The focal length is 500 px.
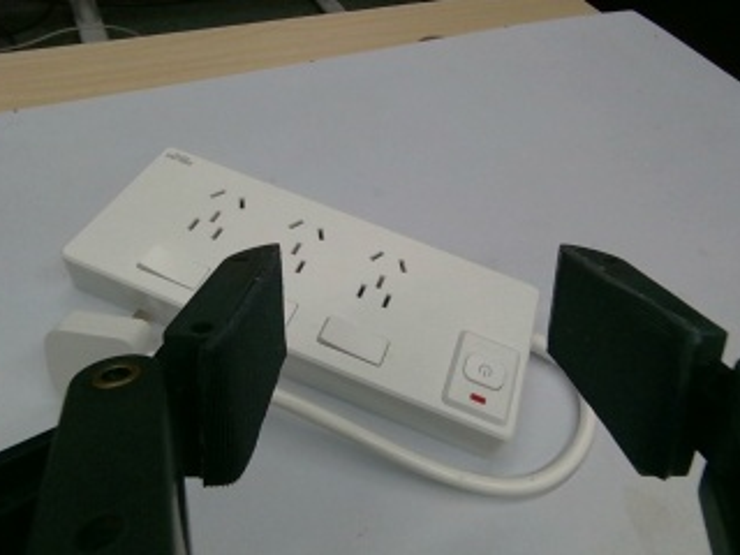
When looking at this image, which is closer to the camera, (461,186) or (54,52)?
(461,186)

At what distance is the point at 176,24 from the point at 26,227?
1.707m

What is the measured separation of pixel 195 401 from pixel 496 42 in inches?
18.10

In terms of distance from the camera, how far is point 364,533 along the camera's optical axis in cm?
19.8

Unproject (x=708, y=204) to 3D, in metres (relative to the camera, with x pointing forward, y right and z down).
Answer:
(0.356, 0.246, -0.053)

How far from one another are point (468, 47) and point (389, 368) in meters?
0.335

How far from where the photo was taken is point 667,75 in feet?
1.523

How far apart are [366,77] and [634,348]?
346 mm

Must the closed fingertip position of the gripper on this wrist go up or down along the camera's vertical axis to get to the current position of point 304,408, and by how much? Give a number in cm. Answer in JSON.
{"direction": "down", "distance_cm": 5.1}

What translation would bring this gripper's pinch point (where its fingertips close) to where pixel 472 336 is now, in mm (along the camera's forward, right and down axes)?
(117, 34, 25)

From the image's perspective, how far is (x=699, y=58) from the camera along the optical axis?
1.628ft

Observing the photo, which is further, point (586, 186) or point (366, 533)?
point (586, 186)

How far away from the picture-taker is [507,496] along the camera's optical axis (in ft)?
0.688

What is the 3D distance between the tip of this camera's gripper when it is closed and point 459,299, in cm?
13.3

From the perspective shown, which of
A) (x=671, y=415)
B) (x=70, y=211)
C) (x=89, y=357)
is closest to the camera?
(x=671, y=415)

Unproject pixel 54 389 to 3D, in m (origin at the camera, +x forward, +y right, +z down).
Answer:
(0.214, -0.133, 0.047)

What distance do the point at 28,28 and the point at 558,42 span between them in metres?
1.710

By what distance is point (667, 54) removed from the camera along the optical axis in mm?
491

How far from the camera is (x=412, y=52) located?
41.6 centimetres

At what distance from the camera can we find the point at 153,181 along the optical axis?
0.258 metres

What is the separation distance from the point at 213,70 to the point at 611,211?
31.5cm

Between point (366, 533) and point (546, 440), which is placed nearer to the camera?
point (366, 533)

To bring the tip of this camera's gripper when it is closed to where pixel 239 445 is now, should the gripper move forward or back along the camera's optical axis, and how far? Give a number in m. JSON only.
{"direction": "back", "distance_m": 0.032}

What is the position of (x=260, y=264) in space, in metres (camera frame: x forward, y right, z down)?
(0.098, -0.021, -0.002)

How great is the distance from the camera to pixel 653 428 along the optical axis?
3.13 inches

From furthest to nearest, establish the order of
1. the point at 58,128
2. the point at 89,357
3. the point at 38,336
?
the point at 58,128 → the point at 38,336 → the point at 89,357

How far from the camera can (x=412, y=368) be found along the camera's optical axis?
0.709 feet
